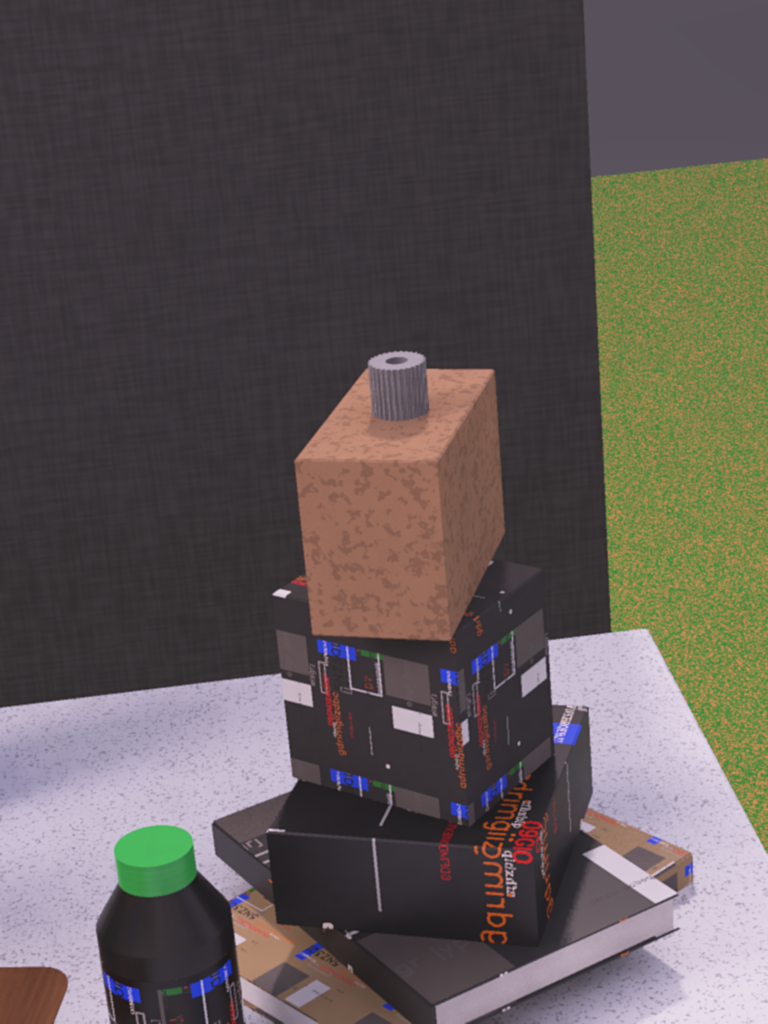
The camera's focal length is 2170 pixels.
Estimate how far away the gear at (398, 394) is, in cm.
89.4
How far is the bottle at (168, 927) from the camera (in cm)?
81.4
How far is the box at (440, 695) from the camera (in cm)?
89.7
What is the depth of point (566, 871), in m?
0.92
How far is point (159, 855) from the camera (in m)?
0.81
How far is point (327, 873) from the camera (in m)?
0.88
